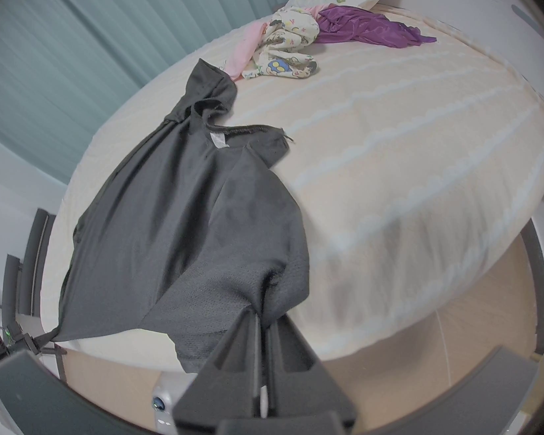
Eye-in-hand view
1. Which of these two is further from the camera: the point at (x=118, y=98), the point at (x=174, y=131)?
the point at (x=118, y=98)
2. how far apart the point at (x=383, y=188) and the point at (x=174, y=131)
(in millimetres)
approximately 352 mm
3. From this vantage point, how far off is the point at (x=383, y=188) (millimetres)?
approximately 146 mm
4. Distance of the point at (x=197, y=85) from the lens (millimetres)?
approximately 283 mm
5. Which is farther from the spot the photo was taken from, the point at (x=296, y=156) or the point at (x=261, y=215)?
the point at (x=296, y=156)
